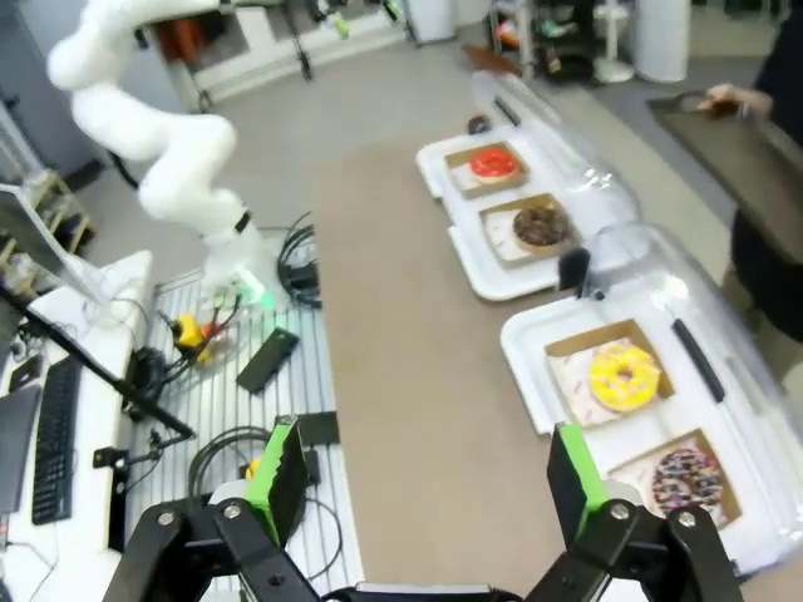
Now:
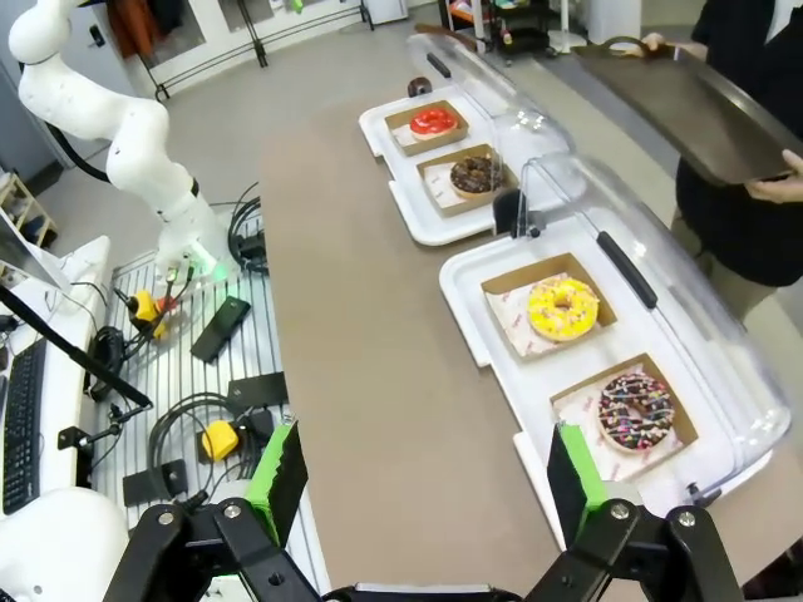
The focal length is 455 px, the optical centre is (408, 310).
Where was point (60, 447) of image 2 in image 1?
[95, 466]
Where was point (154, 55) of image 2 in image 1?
[198, 61]
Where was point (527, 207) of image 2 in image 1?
[594, 269]
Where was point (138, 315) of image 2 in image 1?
[182, 340]
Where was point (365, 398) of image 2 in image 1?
[422, 456]
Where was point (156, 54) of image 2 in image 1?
[200, 59]
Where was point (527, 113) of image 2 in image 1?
[597, 171]
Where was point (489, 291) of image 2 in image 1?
[552, 354]
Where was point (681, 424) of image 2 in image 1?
[728, 501]
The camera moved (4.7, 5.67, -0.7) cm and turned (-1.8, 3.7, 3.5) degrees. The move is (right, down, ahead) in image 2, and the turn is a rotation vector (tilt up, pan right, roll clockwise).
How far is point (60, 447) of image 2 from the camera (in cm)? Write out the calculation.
In image 1: (95, 466)
Lens distortion: too large to triangulate
Estimated depth ≈ 70.6 cm
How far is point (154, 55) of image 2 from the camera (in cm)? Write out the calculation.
In image 1: (198, 61)
Lens distortion: too large to triangulate
Estimated depth ≈ 325.5 cm
